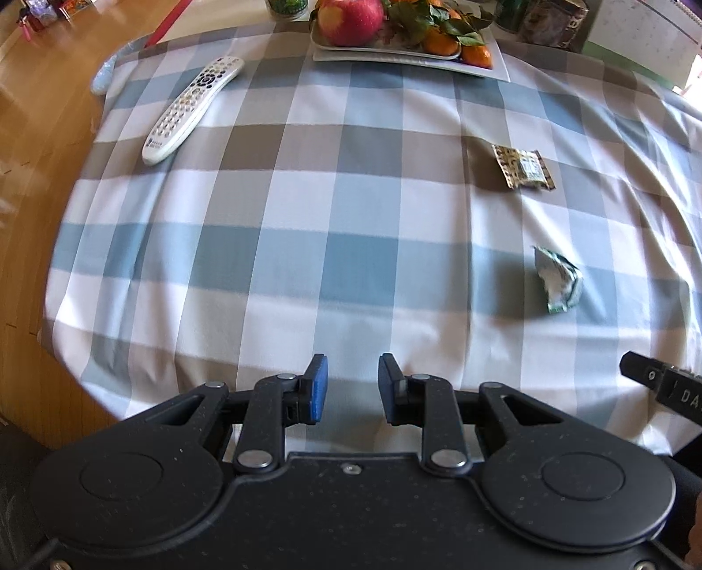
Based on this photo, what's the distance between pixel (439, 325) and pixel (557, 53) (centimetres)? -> 44.1
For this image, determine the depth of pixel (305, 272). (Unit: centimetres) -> 28.8
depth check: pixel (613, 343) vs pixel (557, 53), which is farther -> pixel (557, 53)
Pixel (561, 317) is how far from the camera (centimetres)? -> 27.1
